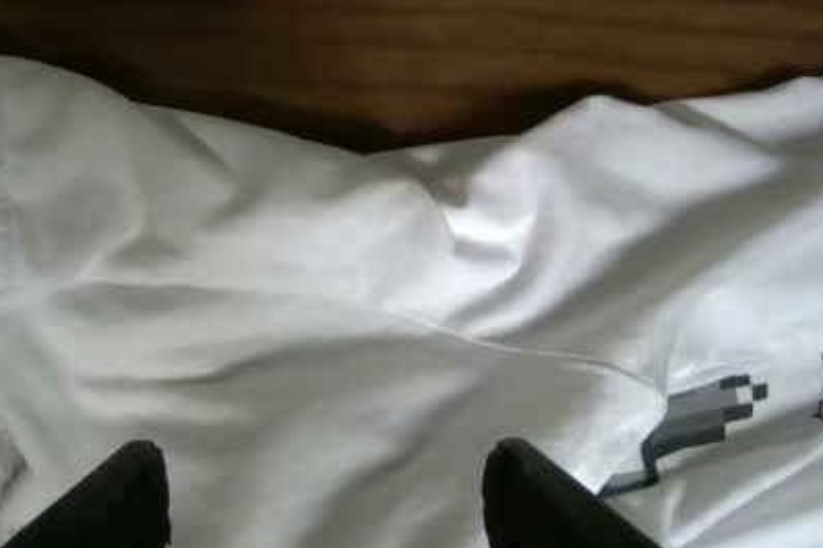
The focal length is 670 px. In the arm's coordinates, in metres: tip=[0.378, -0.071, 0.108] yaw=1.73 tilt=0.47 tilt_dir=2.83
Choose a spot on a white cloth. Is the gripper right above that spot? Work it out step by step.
White cloth: at (183, 280)
Where the gripper would land: (239, 332)
Gap right in the image ≈ -0.018 m
Gap up in the image ≈ 0.016 m
Image right, in the arm's axes = (cos(yaw), sin(yaw)) = (cos(1.73), sin(1.73)) = (-0.159, 0.987)
Image up, in the arm's axes = (-sin(yaw), cos(yaw)) = (-0.987, -0.159)
Move = gap right × image right + gap up × image up = -0.018 × (-0.159, 0.987) + 0.016 × (-0.987, -0.159) = (-0.013, -0.020) m
Goal = tip + move = (0.378, -0.071) + (-0.013, -0.020) = (0.365, -0.091) m
Distance to move = √((-0.013)² + (-0.020)²) = 0.024 m
Lined up (within 0.02 m)? 0.024 ≥ 0.02, so no
